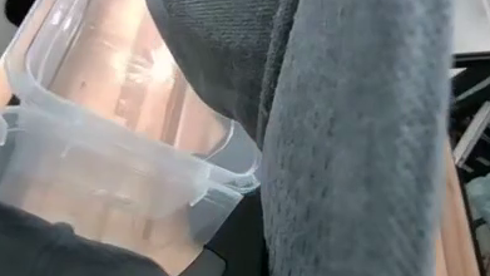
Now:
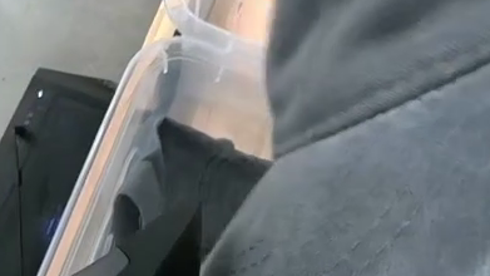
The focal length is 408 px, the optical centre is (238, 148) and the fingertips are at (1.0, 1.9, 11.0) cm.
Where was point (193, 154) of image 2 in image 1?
[24, 242]
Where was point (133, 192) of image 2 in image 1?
out of view
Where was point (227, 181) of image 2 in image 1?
[65, 271]
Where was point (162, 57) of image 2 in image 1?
[0, 125]
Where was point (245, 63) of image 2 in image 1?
[95, 138]
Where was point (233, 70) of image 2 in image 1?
[82, 145]
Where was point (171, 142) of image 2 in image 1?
out of view
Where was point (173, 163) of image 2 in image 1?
out of view
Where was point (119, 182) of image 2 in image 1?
out of view
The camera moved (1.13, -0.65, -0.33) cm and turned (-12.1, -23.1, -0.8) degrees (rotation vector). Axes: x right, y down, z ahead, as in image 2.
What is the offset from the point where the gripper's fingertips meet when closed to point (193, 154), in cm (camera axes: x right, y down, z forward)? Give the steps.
Same point in image 1: (24, 242)
Lens distortion: small, but there's too little parallax to triangulate reliably
Depth ≈ 33.6 cm
Right of the camera = (x - centre x) × depth / focal length = (193 - 238) × 33.6 / 408 = -3.7 cm
Down from the camera = (y - centre y) × depth / focal length = (154 - 148) × 33.6 / 408 = 0.5 cm
Offset = (right, down, depth) - fingertips = (-3.7, 0.5, 33.6) - (1.0, 1.9, 11.0) = (-4.7, -1.4, 22.6) cm
Is that point where the fingertips would close? no
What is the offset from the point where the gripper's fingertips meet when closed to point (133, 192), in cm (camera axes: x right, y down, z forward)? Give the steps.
Same point in image 1: out of view, so can't triangulate
Depth ≈ 24.4 cm
Right of the camera = (x - centre x) × depth / focal length = (133 - 238) × 24.4 / 408 = -6.3 cm
Down from the camera = (y - centre y) × depth / focal length = (192 - 148) × 24.4 / 408 = 2.6 cm
Offset = (right, down, depth) - fingertips = (-6.3, 2.6, 24.4) - (1.0, 1.9, 11.0) = (-7.3, 0.7, 13.4) cm
Is that point where the fingertips would close? no
